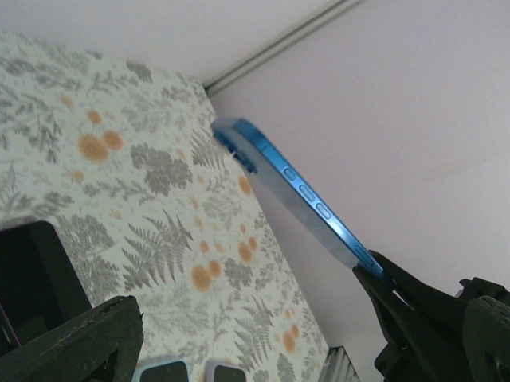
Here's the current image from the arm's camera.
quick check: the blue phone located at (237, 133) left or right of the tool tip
Left.
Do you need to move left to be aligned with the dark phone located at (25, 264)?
Yes.
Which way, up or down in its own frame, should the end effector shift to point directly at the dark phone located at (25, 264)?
Down.
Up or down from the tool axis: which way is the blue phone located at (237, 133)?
Up.
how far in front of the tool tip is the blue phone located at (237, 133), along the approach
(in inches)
3.3 inches.
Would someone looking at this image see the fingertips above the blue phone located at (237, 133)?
No.
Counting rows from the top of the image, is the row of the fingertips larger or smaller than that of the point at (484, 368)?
Smaller.
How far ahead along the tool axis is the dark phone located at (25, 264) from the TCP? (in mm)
183 millimeters.
